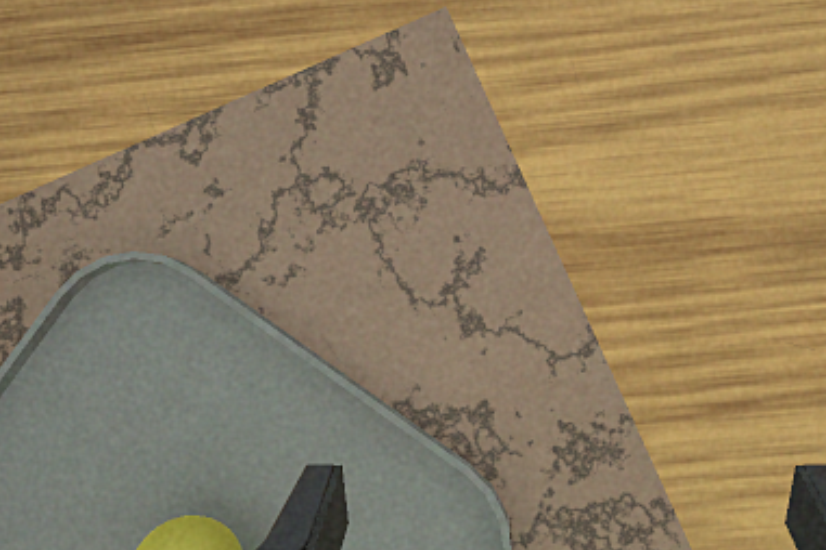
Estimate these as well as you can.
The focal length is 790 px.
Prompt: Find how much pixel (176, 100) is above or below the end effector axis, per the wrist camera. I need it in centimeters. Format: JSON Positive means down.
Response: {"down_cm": -3.0}

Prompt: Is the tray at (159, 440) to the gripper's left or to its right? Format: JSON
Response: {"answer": "left"}

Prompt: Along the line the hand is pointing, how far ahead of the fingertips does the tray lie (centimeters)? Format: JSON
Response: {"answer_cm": 16.5}

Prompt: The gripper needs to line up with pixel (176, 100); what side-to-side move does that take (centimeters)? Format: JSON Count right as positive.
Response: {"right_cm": -16.5}

